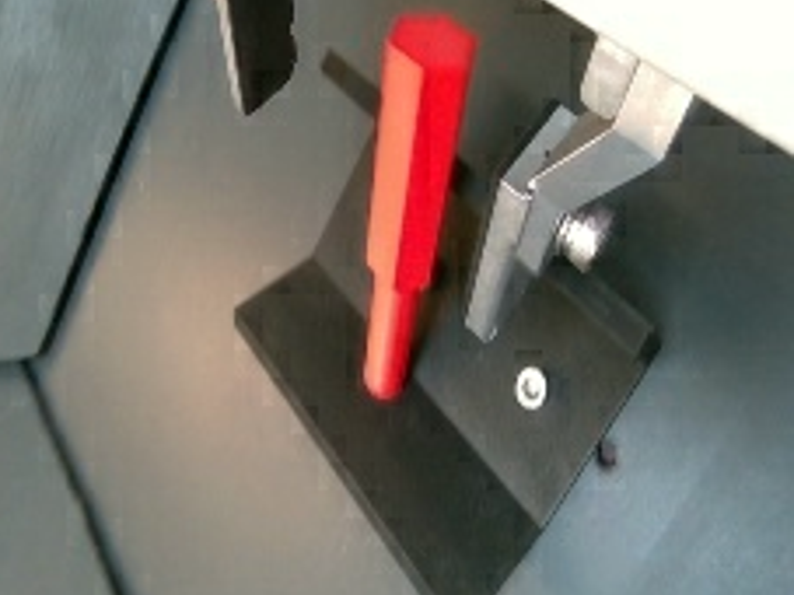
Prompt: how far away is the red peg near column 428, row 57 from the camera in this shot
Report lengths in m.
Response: That's 0.127m.

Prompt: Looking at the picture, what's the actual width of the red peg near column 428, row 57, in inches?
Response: About 0.7in.

